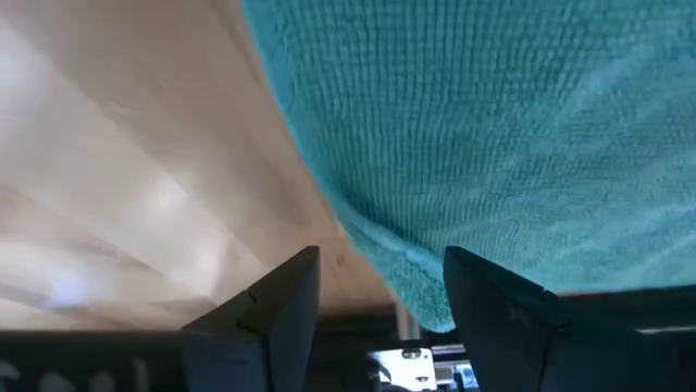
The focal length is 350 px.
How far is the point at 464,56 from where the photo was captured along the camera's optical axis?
0.217 ft

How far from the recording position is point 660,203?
107mm

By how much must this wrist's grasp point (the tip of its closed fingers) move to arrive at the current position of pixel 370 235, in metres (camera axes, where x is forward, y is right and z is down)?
(0.005, -0.004, -0.007)

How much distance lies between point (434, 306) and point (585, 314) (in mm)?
96

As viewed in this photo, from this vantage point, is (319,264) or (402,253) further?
(402,253)

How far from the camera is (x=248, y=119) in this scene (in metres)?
0.077

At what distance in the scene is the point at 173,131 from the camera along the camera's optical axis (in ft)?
0.260

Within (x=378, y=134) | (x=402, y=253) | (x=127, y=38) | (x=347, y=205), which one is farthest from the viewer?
(x=402, y=253)

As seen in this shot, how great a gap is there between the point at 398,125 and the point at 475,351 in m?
0.057

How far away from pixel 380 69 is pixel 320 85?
12mm

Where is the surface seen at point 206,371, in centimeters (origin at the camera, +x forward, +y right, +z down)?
(4.0, -1.6, 2.0)

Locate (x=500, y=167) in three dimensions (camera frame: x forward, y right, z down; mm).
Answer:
(92, 39, -8)

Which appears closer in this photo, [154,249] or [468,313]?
[468,313]

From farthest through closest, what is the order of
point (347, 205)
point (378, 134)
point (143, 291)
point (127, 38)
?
point (143, 291) → point (347, 205) → point (378, 134) → point (127, 38)

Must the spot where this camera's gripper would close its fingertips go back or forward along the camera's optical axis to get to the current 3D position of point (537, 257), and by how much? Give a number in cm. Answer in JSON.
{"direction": "forward", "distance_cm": 2.7}

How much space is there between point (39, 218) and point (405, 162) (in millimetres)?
110

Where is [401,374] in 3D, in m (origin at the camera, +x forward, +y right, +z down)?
(0.205, 0.030, 0.102)

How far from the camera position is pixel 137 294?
158 mm

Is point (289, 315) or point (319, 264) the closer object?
point (289, 315)

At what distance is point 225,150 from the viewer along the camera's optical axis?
85mm

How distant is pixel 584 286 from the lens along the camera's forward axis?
0.546ft

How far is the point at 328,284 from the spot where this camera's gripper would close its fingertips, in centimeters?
5.4

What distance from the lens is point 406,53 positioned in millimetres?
65

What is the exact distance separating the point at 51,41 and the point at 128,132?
22mm

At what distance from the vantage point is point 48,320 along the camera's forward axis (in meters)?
0.183

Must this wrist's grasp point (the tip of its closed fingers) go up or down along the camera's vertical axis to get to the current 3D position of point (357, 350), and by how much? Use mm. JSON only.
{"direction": "down", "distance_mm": 63}

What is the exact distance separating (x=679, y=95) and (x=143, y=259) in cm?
16.3
